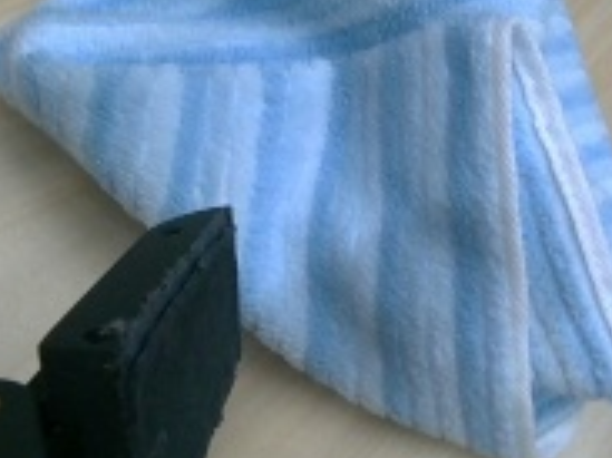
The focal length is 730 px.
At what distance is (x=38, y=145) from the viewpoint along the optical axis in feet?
0.666

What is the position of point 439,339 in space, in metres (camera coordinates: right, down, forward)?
(0.032, 0.026, 0.168)

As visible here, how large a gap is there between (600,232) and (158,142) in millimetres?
104

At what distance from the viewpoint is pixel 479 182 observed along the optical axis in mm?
160

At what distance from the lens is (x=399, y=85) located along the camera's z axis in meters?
0.172

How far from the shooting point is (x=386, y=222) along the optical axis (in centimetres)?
17.4

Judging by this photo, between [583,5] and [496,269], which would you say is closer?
[496,269]

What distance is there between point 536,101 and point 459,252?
39 millimetres

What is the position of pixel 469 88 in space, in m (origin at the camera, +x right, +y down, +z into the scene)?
(0.037, -0.032, 0.159)

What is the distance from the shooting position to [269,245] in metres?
0.179

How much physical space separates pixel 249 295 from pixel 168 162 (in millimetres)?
37

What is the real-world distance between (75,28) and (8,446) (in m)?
0.135

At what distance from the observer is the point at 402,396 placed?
0.582 feet

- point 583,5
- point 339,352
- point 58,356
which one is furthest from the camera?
point 583,5

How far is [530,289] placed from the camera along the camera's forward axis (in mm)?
163

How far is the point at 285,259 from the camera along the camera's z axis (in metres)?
0.180

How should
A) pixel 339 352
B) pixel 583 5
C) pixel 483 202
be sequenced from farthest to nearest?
pixel 583 5 > pixel 339 352 > pixel 483 202

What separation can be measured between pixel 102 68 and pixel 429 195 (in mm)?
81

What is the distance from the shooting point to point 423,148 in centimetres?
16.8

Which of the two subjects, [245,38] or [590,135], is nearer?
[590,135]

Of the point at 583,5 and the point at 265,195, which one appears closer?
the point at 265,195

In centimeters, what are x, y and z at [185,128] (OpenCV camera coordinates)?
(-2.8, -2.4, 17.6)
